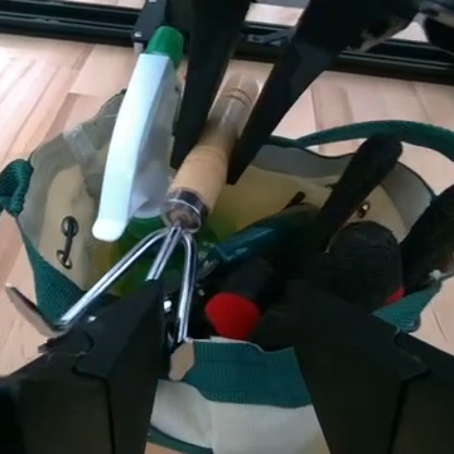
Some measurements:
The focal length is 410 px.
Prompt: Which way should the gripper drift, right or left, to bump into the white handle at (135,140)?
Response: left

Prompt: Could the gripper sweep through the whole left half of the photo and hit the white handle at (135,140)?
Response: yes

